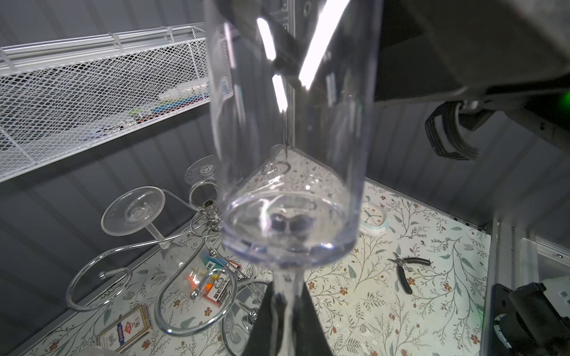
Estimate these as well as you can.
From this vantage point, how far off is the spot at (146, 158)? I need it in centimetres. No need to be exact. The depth is 50 centimetres.
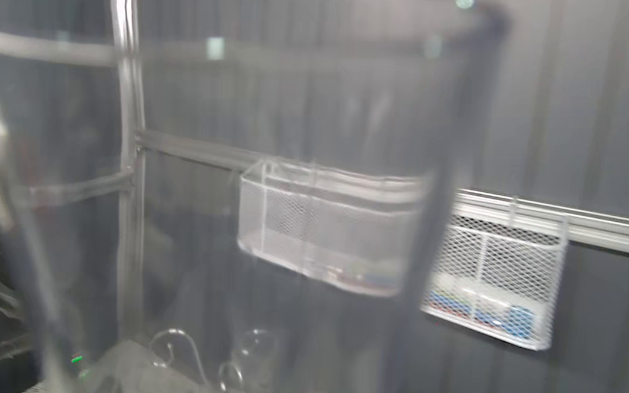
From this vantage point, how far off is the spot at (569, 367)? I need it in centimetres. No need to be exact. The depth is 61 centimetres.
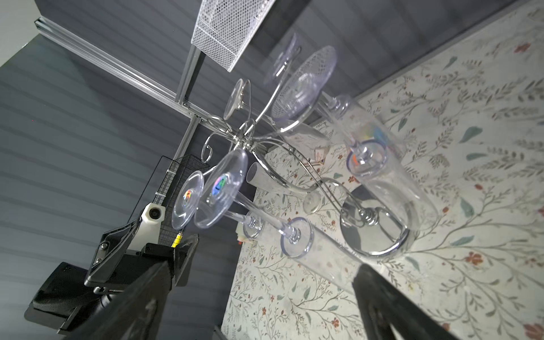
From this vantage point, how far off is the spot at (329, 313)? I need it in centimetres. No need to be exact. The depth is 39 centimetres.
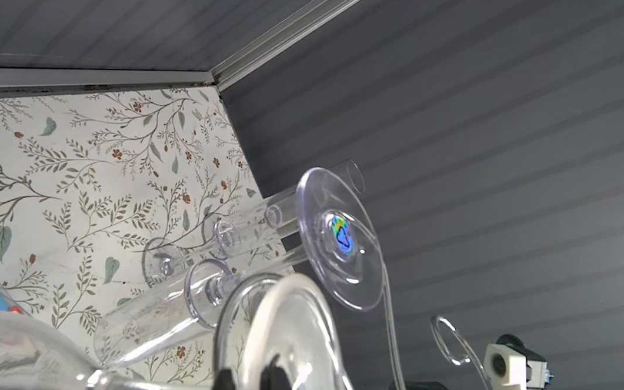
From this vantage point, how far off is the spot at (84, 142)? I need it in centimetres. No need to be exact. The depth is 44 centimetres.
